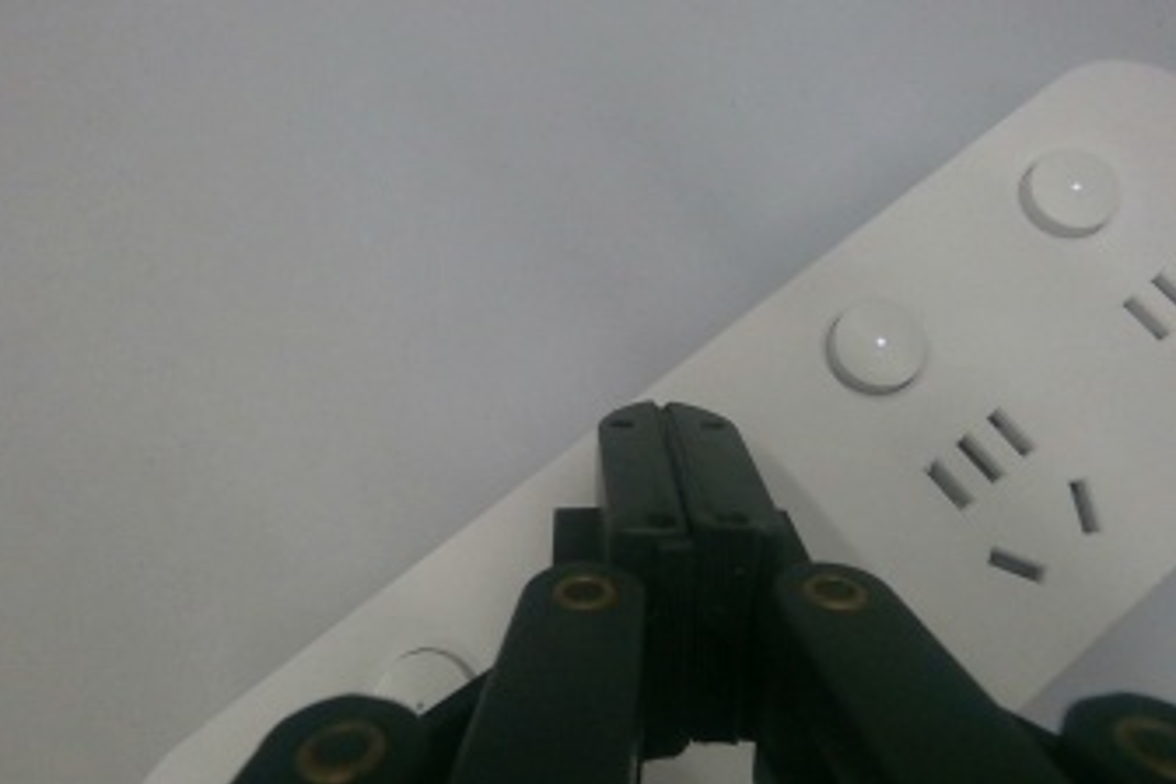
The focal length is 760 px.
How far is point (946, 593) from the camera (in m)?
0.11
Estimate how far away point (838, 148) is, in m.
0.16
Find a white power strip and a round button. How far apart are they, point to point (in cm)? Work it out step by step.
White power strip: at (1016, 393), depth ≈ 11.3 cm
Round button: at (1069, 183), depth ≈ 12.0 cm
Gap in the image plane ≈ 3.6 cm
Depth gap = 12.0 - 11.3 = 0.7 cm
Distance = sqrt(gap in the image plane^2 + depth gap^2) = sqrt(3.6^2 + 0.7^2) = 3.7 cm
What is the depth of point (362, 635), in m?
0.11
